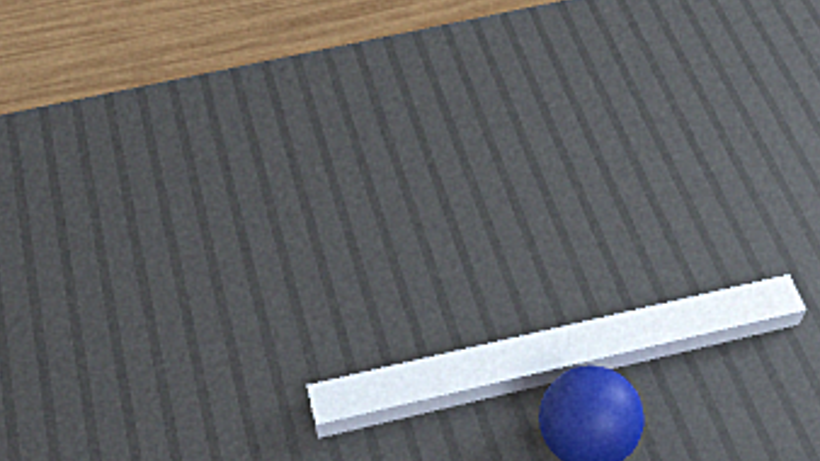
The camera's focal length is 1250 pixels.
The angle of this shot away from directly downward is 34 degrees.
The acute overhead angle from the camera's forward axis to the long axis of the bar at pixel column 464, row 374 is 76 degrees.
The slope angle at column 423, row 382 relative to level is 0 degrees.
